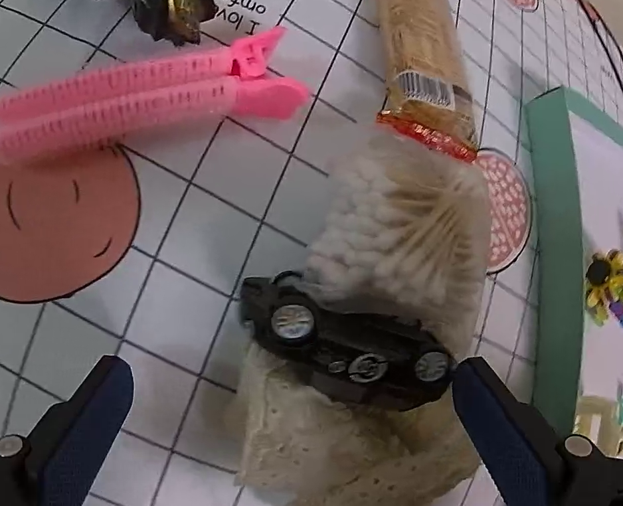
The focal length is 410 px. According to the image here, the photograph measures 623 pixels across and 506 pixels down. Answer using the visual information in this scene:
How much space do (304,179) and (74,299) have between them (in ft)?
0.306

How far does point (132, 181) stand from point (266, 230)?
0.164 ft

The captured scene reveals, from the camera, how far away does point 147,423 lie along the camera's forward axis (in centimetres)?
12.0

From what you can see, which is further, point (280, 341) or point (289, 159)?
point (289, 159)

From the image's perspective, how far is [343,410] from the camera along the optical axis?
0.368ft

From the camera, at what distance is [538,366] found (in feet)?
0.630

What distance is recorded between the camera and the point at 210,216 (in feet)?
0.449

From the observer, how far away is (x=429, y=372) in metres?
0.109

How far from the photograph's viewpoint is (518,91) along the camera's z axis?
218 millimetres

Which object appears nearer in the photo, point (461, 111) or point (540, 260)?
point (461, 111)

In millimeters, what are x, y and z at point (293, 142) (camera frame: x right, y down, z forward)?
(-7, -42, 153)

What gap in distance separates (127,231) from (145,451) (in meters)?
0.075

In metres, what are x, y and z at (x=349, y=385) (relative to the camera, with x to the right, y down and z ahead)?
(0.011, 0.037, 0.109)

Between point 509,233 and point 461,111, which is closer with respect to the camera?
point 461,111

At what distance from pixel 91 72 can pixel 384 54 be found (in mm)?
132

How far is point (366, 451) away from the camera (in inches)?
4.33

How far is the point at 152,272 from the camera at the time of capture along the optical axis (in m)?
0.127
